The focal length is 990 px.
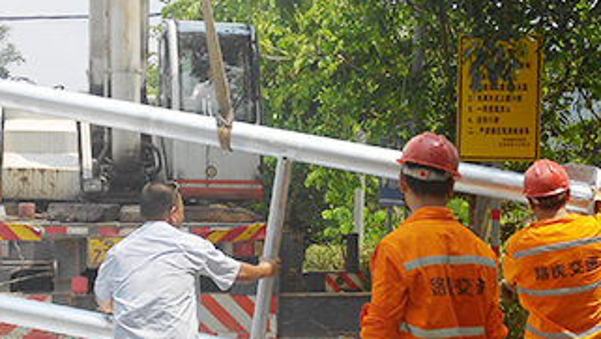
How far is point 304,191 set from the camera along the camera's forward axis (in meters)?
26.1

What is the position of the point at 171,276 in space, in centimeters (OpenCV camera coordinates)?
(-65, 54, 500)

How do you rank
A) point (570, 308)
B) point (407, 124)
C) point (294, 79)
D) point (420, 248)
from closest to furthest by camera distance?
point (420, 248), point (570, 308), point (407, 124), point (294, 79)

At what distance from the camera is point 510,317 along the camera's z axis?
9.71 m

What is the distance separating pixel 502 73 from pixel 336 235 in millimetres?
15126

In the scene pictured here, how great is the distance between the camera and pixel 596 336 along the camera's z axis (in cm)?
464

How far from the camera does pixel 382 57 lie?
33.2ft

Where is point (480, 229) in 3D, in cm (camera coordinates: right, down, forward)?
(160, 53, 876)

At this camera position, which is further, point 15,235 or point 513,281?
point 15,235

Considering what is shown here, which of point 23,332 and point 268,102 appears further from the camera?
point 268,102

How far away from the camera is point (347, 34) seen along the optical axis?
1064 centimetres

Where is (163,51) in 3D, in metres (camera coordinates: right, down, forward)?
(-1.33, -1.14, 9.81)

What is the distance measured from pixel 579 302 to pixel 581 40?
4283mm

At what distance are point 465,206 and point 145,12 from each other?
7356 millimetres

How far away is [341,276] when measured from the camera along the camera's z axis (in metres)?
9.73

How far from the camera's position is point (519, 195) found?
15.7ft

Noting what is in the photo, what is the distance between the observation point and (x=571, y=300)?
4635mm

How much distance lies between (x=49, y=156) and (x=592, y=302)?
6534 millimetres

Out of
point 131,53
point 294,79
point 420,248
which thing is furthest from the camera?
point 294,79

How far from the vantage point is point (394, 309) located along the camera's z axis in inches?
141

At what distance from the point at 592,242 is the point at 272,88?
40.4ft

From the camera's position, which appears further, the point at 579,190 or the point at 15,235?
the point at 15,235

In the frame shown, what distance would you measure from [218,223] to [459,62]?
2.49 meters
